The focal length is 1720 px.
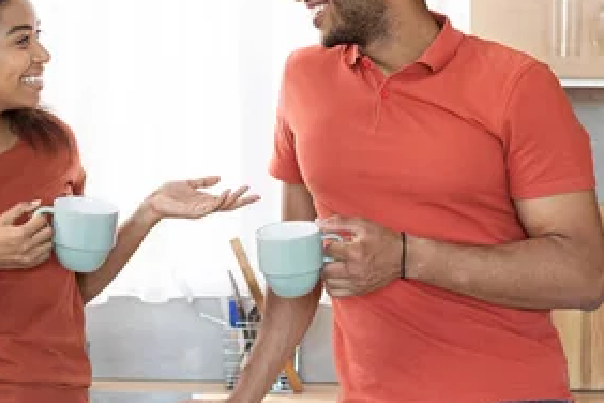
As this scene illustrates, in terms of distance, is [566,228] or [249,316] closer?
[566,228]

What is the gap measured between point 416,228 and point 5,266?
508 millimetres

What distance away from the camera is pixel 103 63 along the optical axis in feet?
9.45

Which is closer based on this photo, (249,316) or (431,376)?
(431,376)

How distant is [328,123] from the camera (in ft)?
7.20

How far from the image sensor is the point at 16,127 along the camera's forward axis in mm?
2266

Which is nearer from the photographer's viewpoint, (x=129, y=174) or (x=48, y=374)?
(x=48, y=374)

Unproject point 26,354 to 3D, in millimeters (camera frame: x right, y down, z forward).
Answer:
(-345, 193, 2149)

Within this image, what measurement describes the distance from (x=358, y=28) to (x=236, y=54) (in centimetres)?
72

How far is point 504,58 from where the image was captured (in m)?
2.16

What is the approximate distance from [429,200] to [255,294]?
0.74 meters

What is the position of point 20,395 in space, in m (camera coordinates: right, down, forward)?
(-0.35, 0.24, 2.13)

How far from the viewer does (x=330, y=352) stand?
298cm

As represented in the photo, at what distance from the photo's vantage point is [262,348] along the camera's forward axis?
2388mm

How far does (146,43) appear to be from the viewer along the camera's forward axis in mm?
2888

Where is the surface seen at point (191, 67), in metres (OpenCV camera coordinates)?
(-0.19, -0.23, 2.89)

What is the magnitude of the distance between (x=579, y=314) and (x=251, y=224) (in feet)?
1.90

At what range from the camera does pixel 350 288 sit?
2102mm

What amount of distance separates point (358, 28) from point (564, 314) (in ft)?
3.09

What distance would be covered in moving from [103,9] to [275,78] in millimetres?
310

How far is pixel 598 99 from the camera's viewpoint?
301 centimetres
